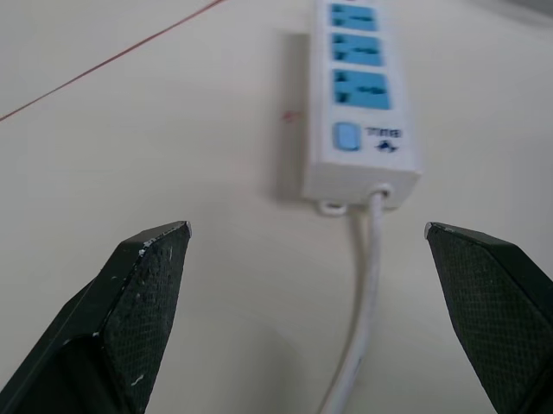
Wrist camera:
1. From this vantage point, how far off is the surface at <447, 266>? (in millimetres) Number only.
92
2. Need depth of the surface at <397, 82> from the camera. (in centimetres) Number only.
19.4
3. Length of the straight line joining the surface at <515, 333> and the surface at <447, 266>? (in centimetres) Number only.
2.8
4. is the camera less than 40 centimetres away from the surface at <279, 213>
yes
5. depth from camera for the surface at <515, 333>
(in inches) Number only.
2.5
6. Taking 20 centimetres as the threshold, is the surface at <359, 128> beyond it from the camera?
no
